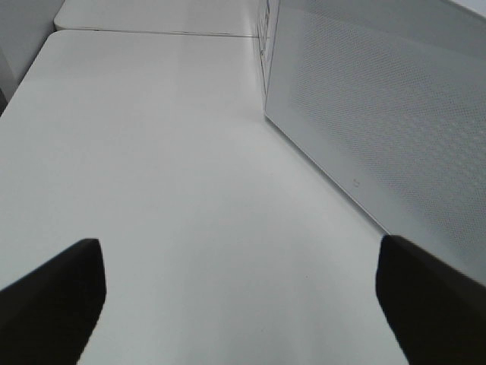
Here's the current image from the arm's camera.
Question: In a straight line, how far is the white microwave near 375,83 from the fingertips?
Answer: roughly 289 mm

